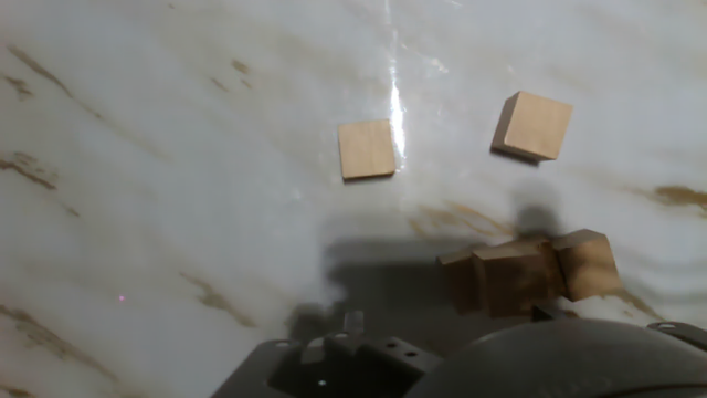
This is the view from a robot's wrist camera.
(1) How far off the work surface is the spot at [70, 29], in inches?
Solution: 0.0 inches.
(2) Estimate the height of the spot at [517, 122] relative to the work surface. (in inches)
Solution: 1.2 inches.
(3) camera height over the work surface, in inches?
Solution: 12.0 inches.
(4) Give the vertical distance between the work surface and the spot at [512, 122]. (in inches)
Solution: 1.2 inches.
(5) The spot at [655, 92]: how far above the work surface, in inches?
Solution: 0.0 inches.
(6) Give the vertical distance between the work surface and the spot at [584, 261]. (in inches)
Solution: 1.2 inches.
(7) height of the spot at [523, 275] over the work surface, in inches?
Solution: 2.1 inches.
